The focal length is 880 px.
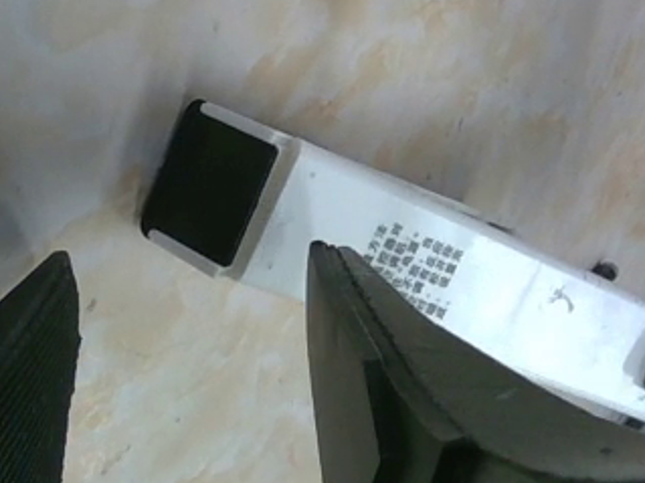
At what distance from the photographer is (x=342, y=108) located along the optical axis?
21.3 cm

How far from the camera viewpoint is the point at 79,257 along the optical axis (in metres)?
0.160

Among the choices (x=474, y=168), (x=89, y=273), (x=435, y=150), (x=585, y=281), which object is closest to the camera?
(x=89, y=273)

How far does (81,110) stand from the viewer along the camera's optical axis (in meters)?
0.146

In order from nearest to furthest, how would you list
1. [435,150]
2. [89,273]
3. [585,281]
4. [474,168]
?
[89,273] → [585,281] → [435,150] → [474,168]

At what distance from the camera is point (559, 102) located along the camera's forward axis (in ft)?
1.092

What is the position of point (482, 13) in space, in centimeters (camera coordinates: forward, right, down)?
(25.5, 4.5, -6.6)

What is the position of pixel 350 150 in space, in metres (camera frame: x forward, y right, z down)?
(0.225, 0.007, -0.023)

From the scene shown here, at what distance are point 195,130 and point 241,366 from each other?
0.078 metres

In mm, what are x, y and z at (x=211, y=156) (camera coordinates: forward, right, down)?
(161, -21, -16)

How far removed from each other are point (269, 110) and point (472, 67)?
0.310 feet

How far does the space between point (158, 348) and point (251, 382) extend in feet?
0.146

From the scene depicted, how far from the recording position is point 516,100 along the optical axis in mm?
300

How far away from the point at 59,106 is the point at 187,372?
8.3 cm

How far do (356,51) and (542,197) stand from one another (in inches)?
6.64

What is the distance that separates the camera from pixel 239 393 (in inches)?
8.94

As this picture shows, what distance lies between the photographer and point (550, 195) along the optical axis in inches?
14.35

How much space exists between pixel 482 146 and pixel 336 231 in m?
0.138

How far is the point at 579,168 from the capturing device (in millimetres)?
381

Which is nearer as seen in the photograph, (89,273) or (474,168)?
(89,273)

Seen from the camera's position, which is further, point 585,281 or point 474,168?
point 474,168

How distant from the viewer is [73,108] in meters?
0.144
